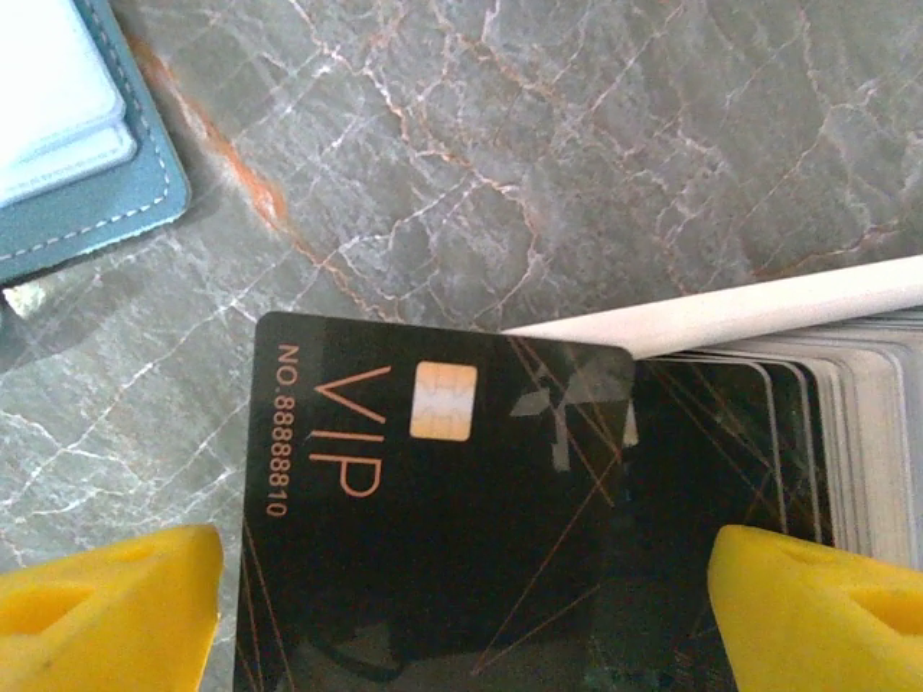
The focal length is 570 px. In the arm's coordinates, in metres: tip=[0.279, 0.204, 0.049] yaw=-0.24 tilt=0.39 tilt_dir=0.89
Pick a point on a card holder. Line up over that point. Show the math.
Card holder: pixel (139, 196)
Spot straight below the gripper: (469, 553)
Offset right in the image ~ -0.057 m
Offset up in the image ~ 0.061 m
Image right, in the arm's axes = (cos(yaw), sin(yaw)) = (cos(-0.24), sin(-0.24)) = (0.971, -0.238)
Image up, in the arm's axes = (-sin(yaw), cos(yaw)) = (0.238, 0.971)
Move = offset right * image right + offset up * image up = -0.057 * (0.971, -0.238) + 0.061 * (0.238, 0.971) = (-0.041, 0.073) m
Target = tip + move = (0.279, 0.204) + (-0.041, 0.073) = (0.238, 0.277) m
Distance to move = sqrt((-0.041)**2 + 0.073**2) = 0.084 m
Lined up to begin with (within 0.02 m)? 0.084 >= 0.02, so no
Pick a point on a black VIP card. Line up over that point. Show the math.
Black VIP card: pixel (433, 489)
Spot straight below the gripper: (469, 553)
Offset right in the image ~ -0.007 m
Offset up in the image ~ 0.016 m
Image right, in the arm's axes = (cos(yaw), sin(yaw)) = (cos(-0.24), sin(-0.24)) = (0.971, -0.238)
Image up, in the arm's axes = (-sin(yaw), cos(yaw)) = (0.238, 0.971)
Move = offset right * image right + offset up * image up = -0.007 * (0.971, -0.238) + 0.016 * (0.238, 0.971) = (-0.003, 0.017) m
Target = tip + move = (0.279, 0.204) + (-0.003, 0.017) = (0.276, 0.221) m
Distance to move = sqrt((-0.003)**2 + 0.017**2) = 0.017 m
Lined up to begin with (within 0.02 m)? 0.017 < 0.02, so yes
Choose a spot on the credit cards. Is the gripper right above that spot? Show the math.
Credit cards: pixel (864, 433)
Spot straight below the gripper: (469, 553)
Offset right in the image ~ 0.052 m
Offset up in the image ~ 0.024 m
Image right, in the arm's axes = (cos(yaw), sin(yaw)) = (cos(-0.24), sin(-0.24)) = (0.971, -0.238)
Image up, in the arm's axes = (-sin(yaw), cos(yaw)) = (0.238, 0.971)
Move = offset right * image right + offset up * image up = 0.052 * (0.971, -0.238) + 0.024 * (0.238, 0.971) = (0.056, 0.011) m
Target = tip + move = (0.279, 0.204) + (0.056, 0.011) = (0.335, 0.215) m
Distance to move = sqrt(0.056**2 + 0.011**2) = 0.057 m
Lined up (within 0.02 m)? 0.057 >= 0.02, so no
